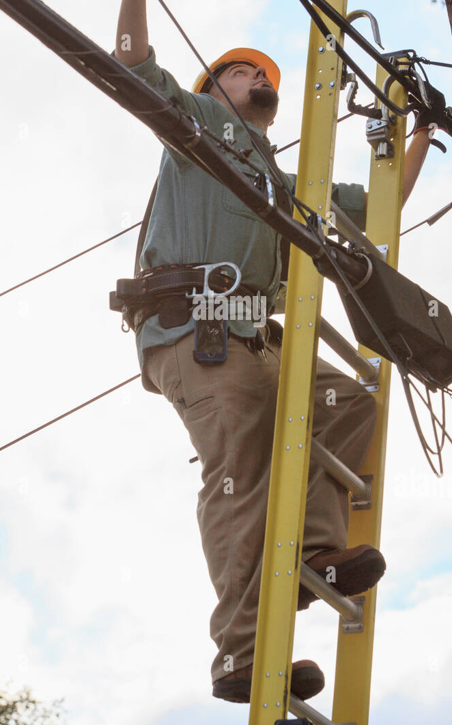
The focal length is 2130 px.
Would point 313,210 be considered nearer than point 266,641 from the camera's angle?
No

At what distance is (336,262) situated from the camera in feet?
23.1

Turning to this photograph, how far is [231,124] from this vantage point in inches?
331

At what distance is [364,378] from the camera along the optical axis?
8.60m

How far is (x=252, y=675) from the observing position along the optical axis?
6236 mm

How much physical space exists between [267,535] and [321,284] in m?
1.14

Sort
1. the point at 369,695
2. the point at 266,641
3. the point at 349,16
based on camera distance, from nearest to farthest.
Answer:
1. the point at 266,641
2. the point at 369,695
3. the point at 349,16

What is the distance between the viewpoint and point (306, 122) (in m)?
8.06

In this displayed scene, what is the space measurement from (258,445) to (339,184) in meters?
2.59

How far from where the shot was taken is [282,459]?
681 cm

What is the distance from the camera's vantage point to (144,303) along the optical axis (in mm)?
7741

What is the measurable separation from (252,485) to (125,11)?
1.63 metres

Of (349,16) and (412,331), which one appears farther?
(349,16)

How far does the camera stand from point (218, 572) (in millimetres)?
7007

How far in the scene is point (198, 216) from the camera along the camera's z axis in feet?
25.9

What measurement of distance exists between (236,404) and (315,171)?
1.05 metres

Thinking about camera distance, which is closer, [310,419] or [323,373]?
[310,419]

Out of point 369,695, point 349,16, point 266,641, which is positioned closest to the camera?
point 266,641

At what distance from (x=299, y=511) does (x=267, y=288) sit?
171 centimetres

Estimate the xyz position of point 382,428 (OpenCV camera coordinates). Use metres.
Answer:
(0.60, 0.25, 8.21)

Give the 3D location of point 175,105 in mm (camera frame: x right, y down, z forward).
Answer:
(-142, -729, 6028)

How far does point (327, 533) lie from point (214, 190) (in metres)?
1.47

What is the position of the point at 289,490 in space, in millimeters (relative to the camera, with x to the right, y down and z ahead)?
(200, 402, 6676)
